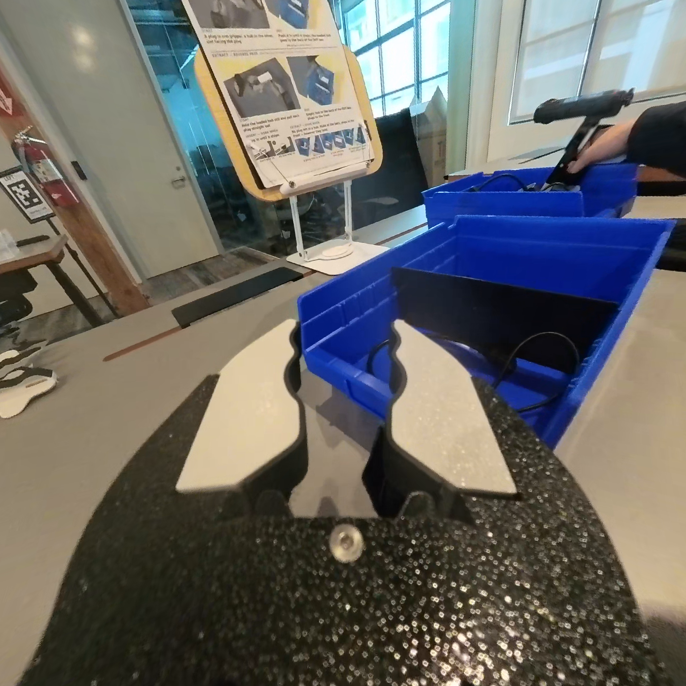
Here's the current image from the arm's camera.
What's the distance from my viewpoint to the white stand @ column 326, row 177? ~0.558m
Tell me which of the black strip @ column 237, row 301 and the spot at pixel column 76, row 19 is more distant from the lens. the spot at pixel column 76, row 19
What is the direct line distance between the black divider @ column 493, row 308 and the white stand @ column 326, row 177? ~0.442m
How far is the black divider @ column 493, row 308 from me, looking through this camera? ~0.271m
depth from camera for the spot at pixel column 153, row 207 ~3.176m
Judging by depth only, is the grey table @ column 93, row 408 nearer to the viewer than the blue bin @ column 612, row 334? no
Please compare the spot at pixel column 302, row 228 and the spot at pixel column 526, row 446 and say which is nearer to the camera. the spot at pixel column 526, row 446
